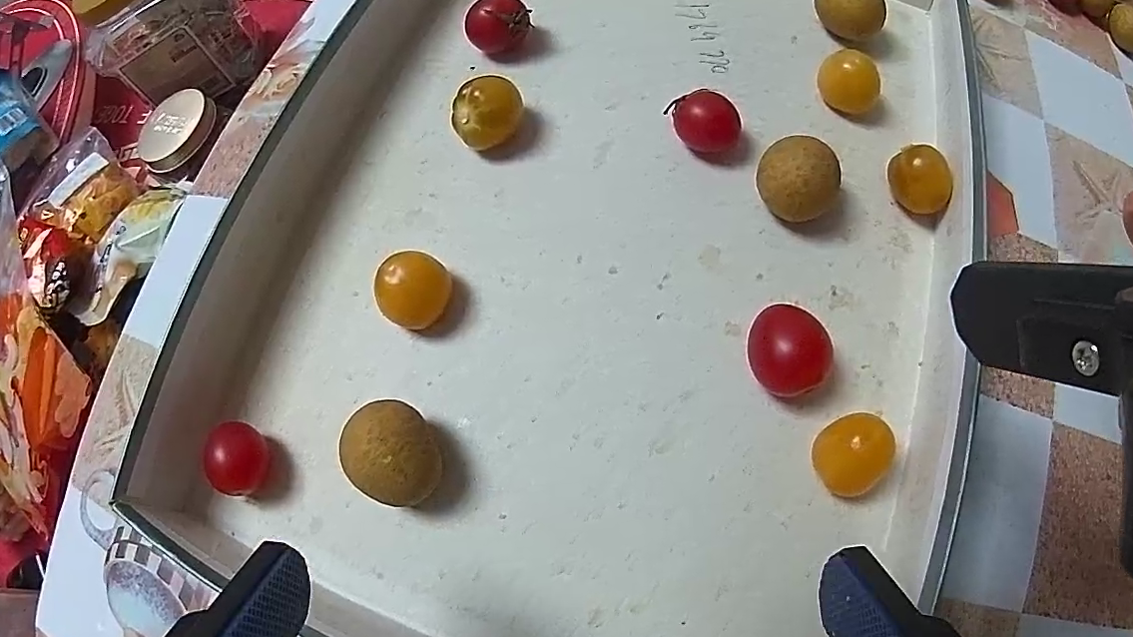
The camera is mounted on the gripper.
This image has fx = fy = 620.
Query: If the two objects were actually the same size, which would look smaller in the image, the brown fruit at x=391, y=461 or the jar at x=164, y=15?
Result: The jar.
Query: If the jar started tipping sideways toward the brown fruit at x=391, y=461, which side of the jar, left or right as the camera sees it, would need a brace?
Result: Right.
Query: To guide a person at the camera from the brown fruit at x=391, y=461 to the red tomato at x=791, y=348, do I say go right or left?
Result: Right.
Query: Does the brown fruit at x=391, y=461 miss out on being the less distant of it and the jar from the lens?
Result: No.
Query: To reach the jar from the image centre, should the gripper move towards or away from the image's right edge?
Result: Away from.
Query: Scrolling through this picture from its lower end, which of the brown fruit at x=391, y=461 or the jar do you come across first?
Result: The brown fruit.
